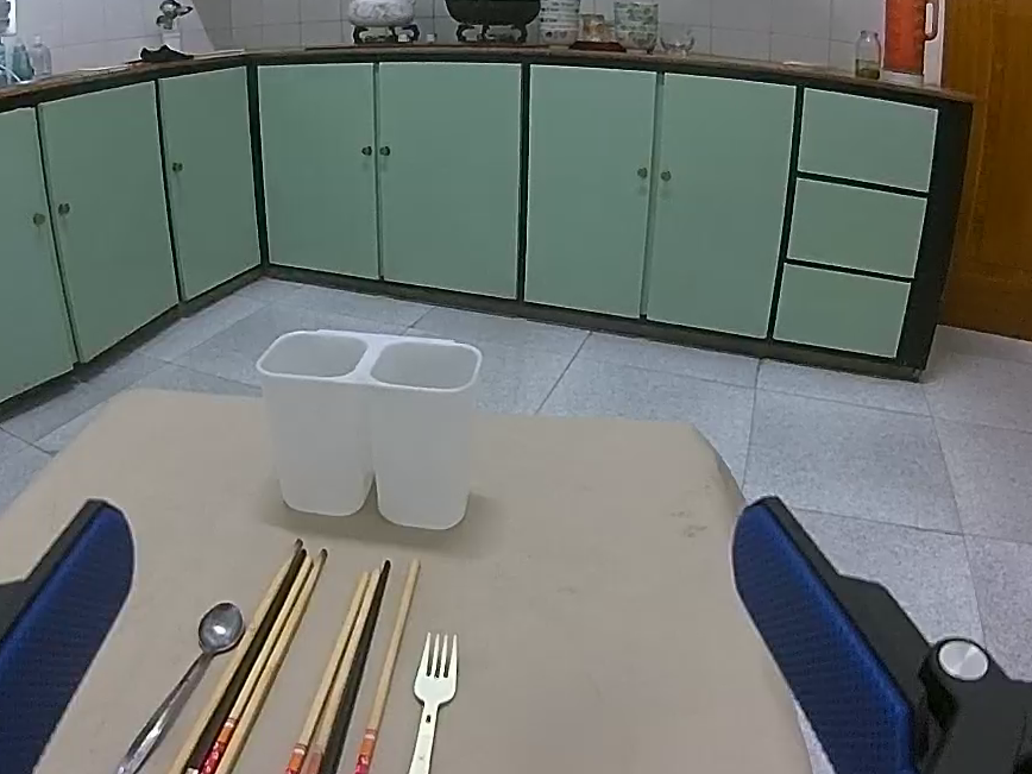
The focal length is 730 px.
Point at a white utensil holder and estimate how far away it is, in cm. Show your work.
Position in the image: (362, 410)
Opposite edges: (268, 418), (470, 437)
Apparent span = √((470 - 268)² + (437 - 418)²) = 203 px
Physical span ≈ 14.2 cm
Distance = focal length × physical span / apparent span = 730 × 14.2 / 203 = 51.1 cm
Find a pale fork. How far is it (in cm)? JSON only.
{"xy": [434, 684], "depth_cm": 38.0}
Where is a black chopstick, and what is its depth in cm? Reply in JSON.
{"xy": [343, 722], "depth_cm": 35.1}
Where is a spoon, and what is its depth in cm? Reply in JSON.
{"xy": [224, 625], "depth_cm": 41.6}
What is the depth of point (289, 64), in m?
2.152
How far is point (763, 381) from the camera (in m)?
1.716
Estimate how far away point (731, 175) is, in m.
1.713
